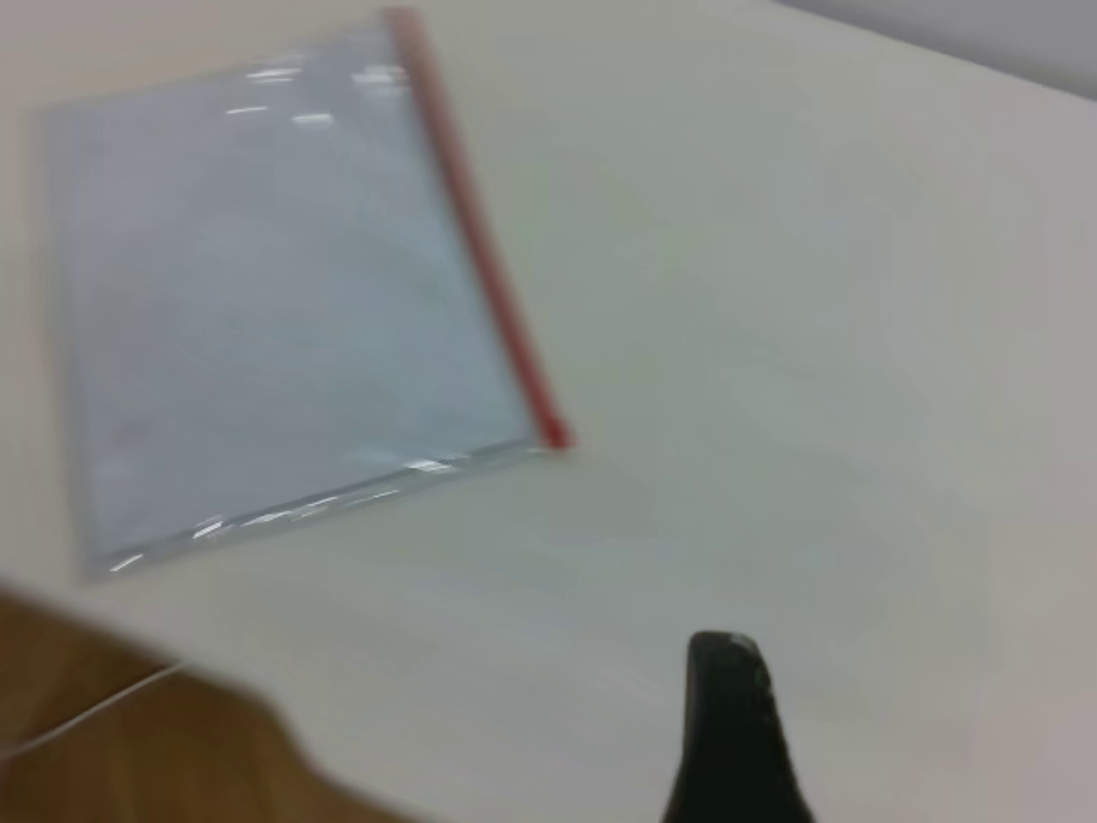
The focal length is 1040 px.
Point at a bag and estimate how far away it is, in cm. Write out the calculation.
Pixel: (275, 311)
Opposite edges: (59, 348), (485, 226)
Apparent size = √((485 - 59)² + (348 - 226)²) = 443 px
True size ≈ 24.1 cm
Depth = focal length · true size / apparent size = 1040 · 24.1 / 443 = 56.6 cm
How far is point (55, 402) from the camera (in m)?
0.54
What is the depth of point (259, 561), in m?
0.50
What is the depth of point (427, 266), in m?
0.60
